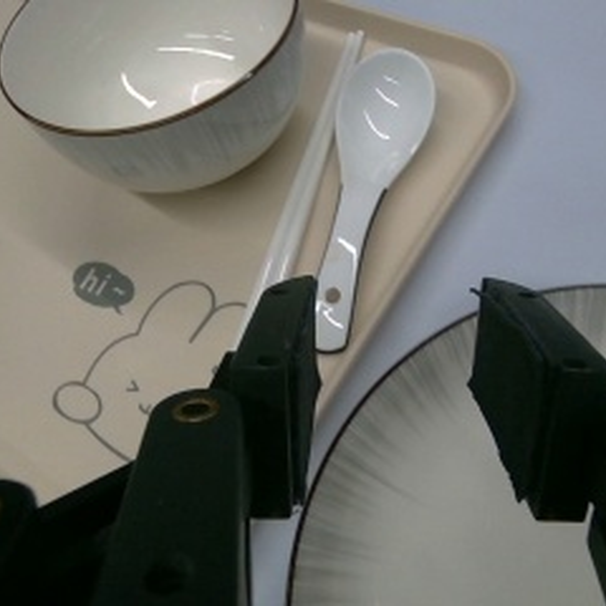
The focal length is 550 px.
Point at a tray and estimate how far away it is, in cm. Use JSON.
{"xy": [34, 294], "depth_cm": 23.2}
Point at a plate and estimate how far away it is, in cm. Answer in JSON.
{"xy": [420, 536], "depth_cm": 17.2}
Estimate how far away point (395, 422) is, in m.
0.170
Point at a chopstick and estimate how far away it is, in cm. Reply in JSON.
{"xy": [286, 243], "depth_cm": 22.7}
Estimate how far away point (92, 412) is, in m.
0.205
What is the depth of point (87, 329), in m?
0.221
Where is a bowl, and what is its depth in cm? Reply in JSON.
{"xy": [152, 82], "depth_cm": 25.9}
